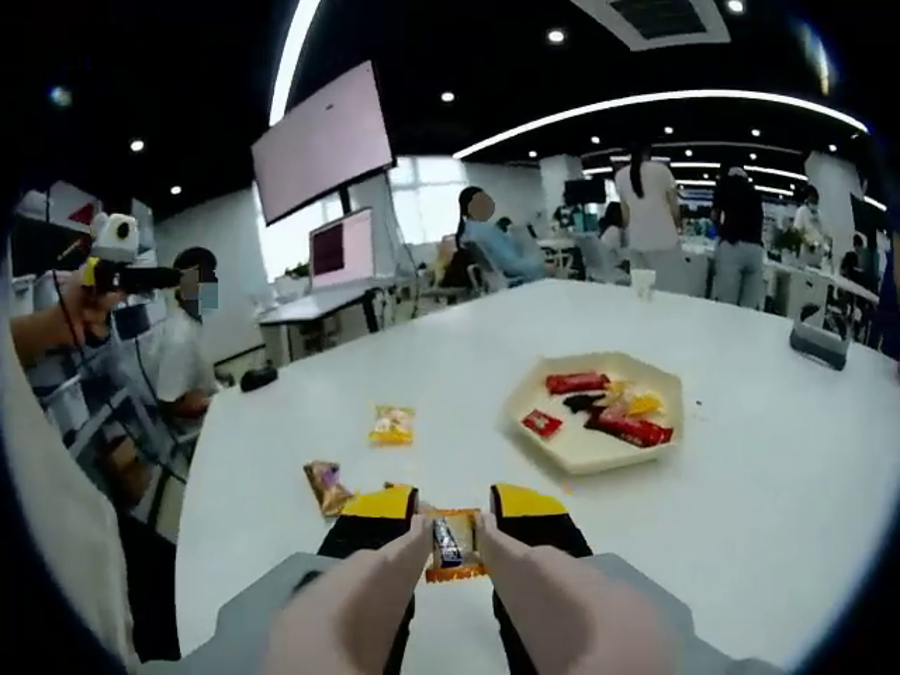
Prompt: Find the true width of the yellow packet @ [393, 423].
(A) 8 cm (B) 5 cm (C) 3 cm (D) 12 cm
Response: B

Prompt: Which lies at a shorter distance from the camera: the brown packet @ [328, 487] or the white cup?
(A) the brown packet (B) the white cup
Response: A

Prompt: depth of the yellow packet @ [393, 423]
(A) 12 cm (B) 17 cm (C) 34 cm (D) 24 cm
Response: C

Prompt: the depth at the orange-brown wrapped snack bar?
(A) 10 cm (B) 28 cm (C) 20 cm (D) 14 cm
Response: A

